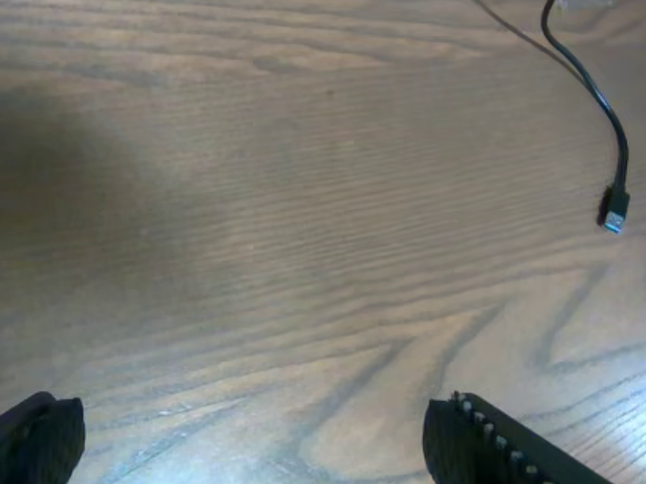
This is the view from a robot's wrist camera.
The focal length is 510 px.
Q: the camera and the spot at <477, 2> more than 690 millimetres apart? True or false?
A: False.
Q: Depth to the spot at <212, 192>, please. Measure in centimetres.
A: 28.0 centimetres.
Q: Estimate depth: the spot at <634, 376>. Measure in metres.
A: 0.395 metres.
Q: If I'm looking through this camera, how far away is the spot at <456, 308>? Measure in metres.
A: 0.337 metres.
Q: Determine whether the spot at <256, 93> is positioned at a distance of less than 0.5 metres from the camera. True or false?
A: True.
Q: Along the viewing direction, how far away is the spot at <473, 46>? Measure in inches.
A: 16.2 inches.
